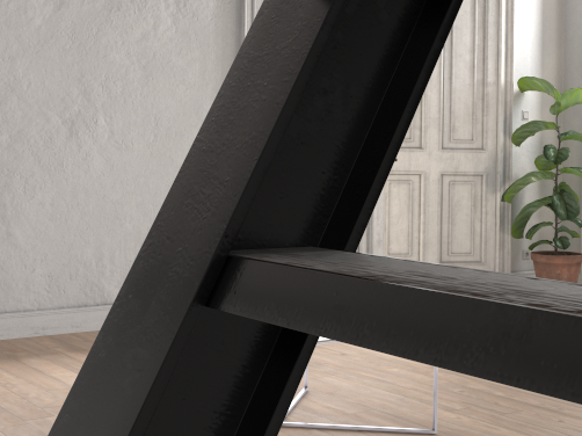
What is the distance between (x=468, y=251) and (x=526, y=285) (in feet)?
24.4

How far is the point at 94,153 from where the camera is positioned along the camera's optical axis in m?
5.93

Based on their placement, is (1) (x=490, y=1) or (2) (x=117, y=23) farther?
(1) (x=490, y=1)

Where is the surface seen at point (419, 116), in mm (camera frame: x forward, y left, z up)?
(7598, -956, 756)

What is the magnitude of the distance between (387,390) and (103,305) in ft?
6.97

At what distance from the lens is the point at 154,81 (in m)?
6.10

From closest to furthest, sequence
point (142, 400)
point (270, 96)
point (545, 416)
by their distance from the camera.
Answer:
point (142, 400)
point (270, 96)
point (545, 416)

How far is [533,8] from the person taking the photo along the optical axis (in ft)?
25.7

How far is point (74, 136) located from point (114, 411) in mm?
5486

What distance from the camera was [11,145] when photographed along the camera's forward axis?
5.66 metres

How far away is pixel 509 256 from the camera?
7760 millimetres

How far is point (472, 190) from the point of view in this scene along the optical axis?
7.70 meters

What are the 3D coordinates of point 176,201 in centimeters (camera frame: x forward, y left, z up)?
(57, 6, 1)

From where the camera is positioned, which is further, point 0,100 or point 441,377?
point 0,100

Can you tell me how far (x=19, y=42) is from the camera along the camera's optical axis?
5.65m

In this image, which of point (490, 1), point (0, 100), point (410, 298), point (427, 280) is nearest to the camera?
point (410, 298)

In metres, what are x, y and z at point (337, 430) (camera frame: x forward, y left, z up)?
(3.86, -0.18, -0.78)

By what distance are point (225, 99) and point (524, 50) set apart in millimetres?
7547

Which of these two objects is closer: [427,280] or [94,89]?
[427,280]

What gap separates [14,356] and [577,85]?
4.82 meters

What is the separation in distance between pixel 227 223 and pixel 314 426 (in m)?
3.46

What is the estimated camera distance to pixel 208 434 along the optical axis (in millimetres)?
545

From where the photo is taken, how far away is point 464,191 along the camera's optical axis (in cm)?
770
